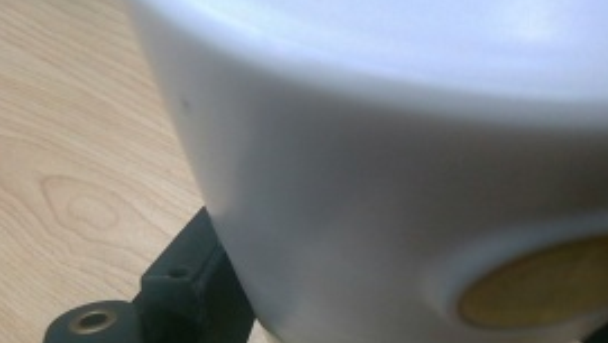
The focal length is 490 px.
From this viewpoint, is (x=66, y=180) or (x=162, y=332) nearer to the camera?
(x=162, y=332)

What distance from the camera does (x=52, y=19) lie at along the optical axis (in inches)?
11.26

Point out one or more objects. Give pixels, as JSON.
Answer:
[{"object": "bottle", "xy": [362, 256]}]

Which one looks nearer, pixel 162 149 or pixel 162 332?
pixel 162 332

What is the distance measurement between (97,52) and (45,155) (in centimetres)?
7.0

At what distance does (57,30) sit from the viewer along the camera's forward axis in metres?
0.28

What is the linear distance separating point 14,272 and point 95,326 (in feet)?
0.45

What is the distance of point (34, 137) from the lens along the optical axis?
22.6 cm

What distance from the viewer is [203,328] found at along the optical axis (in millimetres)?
71

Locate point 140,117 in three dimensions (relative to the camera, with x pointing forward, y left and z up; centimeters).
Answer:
(22.8, 7.2, 2.4)

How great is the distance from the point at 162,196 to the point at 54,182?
1.79 inches

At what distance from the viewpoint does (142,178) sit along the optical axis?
0.673 ft

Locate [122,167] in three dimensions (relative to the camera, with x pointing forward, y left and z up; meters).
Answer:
(0.210, 0.073, 0.002)

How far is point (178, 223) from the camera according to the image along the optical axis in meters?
0.19

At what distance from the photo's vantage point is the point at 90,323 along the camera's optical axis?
0.222 ft

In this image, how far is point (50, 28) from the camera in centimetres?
28.1

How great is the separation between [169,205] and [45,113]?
8.6 cm
